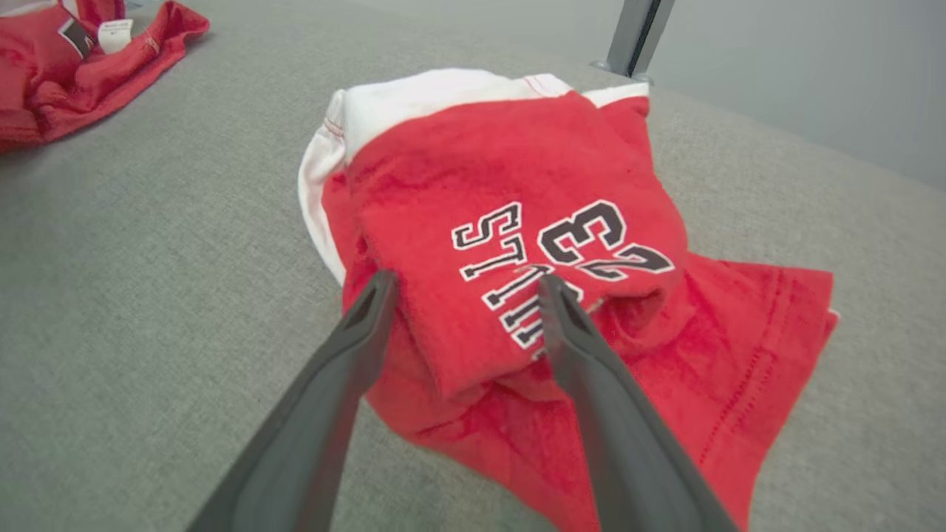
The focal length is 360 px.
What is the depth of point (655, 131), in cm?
23.7
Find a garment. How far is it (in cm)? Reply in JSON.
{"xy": [518, 163], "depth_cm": 12.4}
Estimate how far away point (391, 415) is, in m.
0.12
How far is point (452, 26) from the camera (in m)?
0.34
